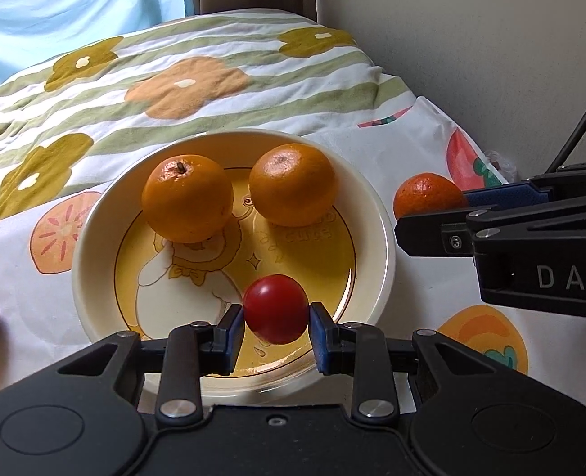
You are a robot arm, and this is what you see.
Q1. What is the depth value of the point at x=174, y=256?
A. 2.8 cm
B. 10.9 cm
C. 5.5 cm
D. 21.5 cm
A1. D.

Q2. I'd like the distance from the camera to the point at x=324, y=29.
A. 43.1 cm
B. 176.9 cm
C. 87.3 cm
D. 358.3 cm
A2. C.

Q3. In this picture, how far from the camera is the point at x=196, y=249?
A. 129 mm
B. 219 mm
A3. B.

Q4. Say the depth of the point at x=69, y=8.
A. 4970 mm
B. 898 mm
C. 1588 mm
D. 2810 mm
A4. B.

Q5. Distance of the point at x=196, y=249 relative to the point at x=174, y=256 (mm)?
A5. 16 mm

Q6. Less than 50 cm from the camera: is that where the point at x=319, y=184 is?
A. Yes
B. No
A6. A.

